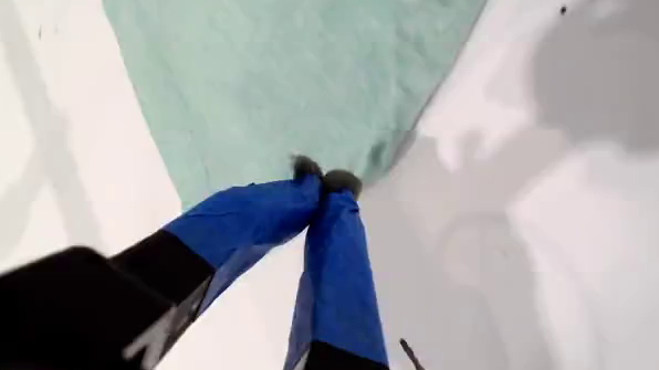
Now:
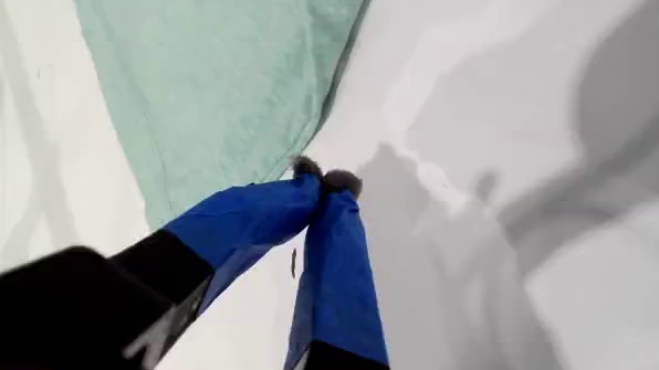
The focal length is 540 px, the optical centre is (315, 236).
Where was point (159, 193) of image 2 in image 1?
[198, 194]
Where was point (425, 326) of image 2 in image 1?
[478, 357]
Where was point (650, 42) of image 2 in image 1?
out of view
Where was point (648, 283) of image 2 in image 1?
out of view
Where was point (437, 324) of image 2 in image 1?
[490, 357]
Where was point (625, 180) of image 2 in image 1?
out of view
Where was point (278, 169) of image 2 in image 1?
hidden
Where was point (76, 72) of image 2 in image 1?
[96, 49]
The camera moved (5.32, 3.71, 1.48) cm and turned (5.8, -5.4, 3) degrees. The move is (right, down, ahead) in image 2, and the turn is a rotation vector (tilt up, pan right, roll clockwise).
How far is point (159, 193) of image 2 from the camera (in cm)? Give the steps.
Match in image 1: (198, 194)
Lens distortion: small
Without the rotation = (198, 194) rotated by (-5.8, 5.4, -3) degrees = (250, 254)
Shift in x = 250 - 159 = 91 px
Pixels from centre = 250 - 315 = -65 px
Depth = (focal length * move right - pixels from centre * move ahead) / shift = (540 * 5.32 - (-65) * 1.48) / 91 = (2872.8 - (-96.2)) / 91 = 2969 / 91 = 32.6 cm
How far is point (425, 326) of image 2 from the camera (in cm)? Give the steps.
Match in image 1: (478, 357)
Lens distortion: small
Without the rotation = (478, 357) rotated by (-5.8, 5.4, -3) degrees = (549, 411)
Shift in x = 549 - 425 = 124 px
Pixels from centre = 549 - 315 = 234 px
Depth = (focal length * move right - pixels from centre * move ahead) / shift = (540 * 5.32 - 234 * 1.48) / 124 = (2872.8 - 346.32) / 124 = 2526.48 / 124 = 20.4 cm
